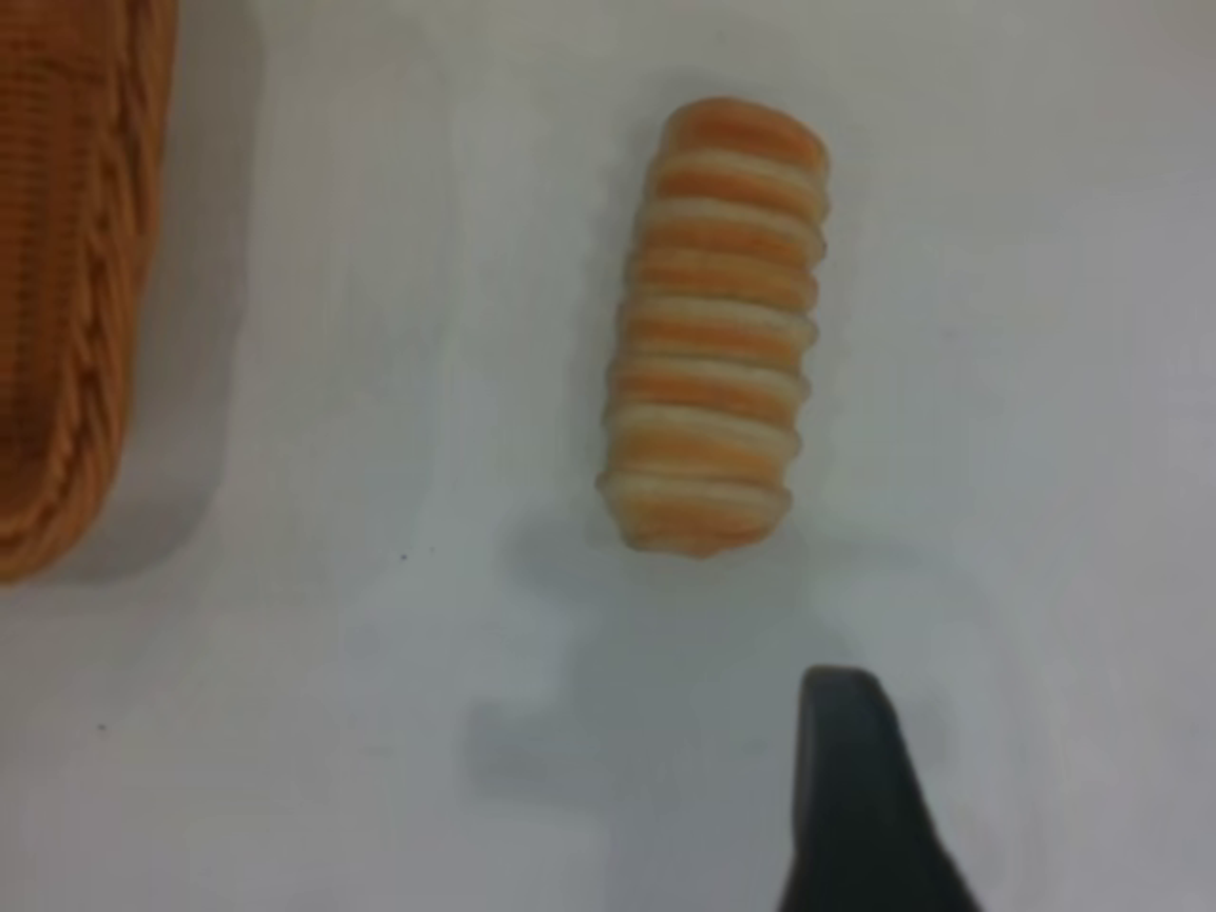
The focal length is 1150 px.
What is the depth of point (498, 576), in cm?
37.6
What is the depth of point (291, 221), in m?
0.379
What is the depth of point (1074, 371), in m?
0.406
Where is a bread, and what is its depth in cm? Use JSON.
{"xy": [707, 388], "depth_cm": 34.8}
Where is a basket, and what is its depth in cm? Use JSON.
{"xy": [86, 65], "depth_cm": 36.2}
